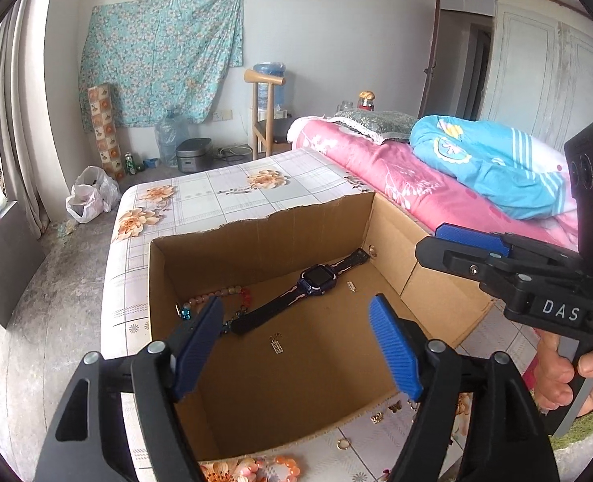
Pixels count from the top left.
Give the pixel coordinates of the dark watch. 316,280
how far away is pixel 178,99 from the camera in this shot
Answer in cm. roughly 154.6 centimeters
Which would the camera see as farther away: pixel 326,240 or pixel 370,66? pixel 370,66
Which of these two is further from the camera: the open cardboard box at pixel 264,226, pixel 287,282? pixel 287,282
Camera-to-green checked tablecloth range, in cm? not in this picture
